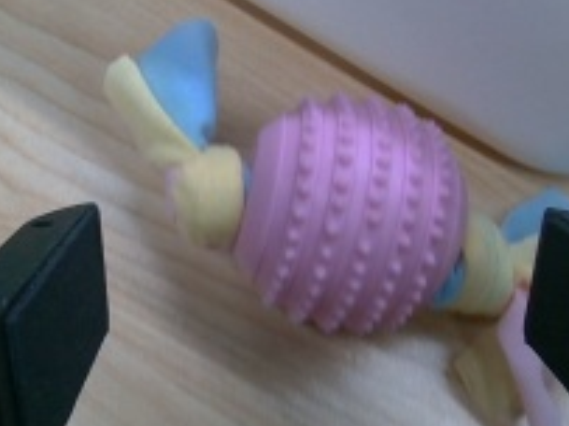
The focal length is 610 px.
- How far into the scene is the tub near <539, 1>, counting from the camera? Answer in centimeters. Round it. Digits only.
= 14
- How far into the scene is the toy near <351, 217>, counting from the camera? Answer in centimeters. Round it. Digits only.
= 12
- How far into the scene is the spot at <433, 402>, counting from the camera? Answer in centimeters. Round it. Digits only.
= 16
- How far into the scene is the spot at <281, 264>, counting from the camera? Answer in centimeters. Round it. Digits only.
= 13
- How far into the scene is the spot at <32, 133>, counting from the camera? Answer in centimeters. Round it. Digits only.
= 18
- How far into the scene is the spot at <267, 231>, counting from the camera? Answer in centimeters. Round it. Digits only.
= 13
